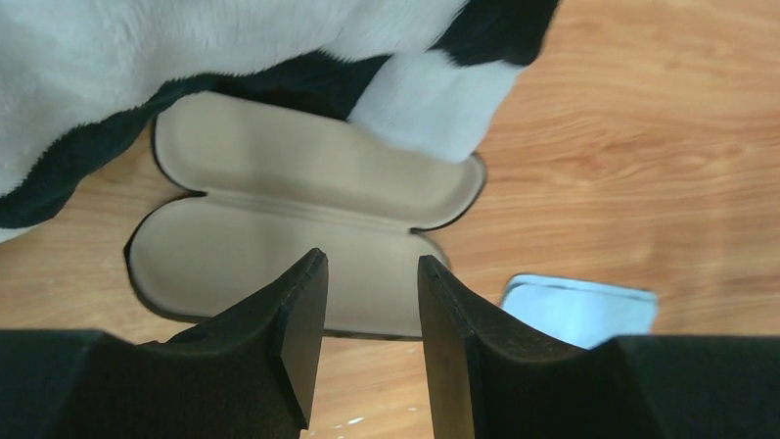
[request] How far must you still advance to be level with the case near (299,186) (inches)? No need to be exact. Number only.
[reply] 3
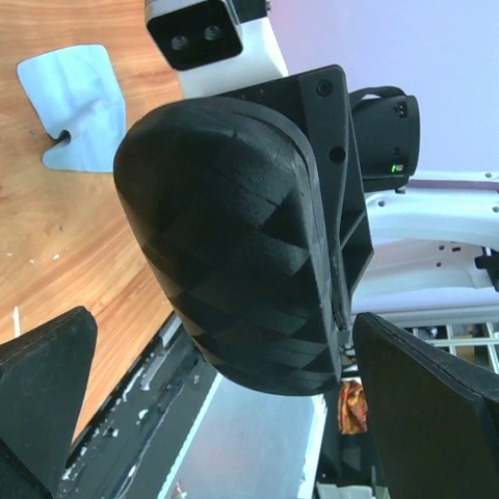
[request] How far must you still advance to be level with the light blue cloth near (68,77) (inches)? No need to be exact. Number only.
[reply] 12
